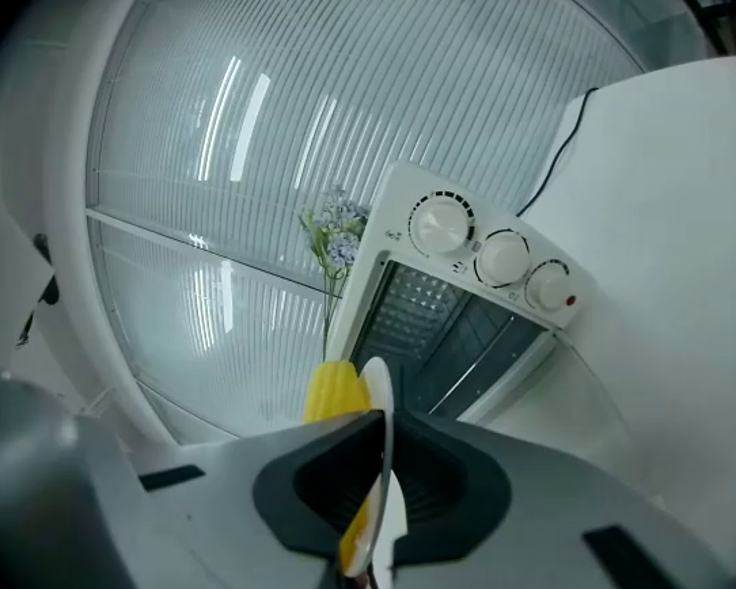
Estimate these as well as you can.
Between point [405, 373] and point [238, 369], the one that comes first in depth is point [405, 373].
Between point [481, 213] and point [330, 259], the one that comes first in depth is point [481, 213].
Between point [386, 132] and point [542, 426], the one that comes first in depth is point [542, 426].
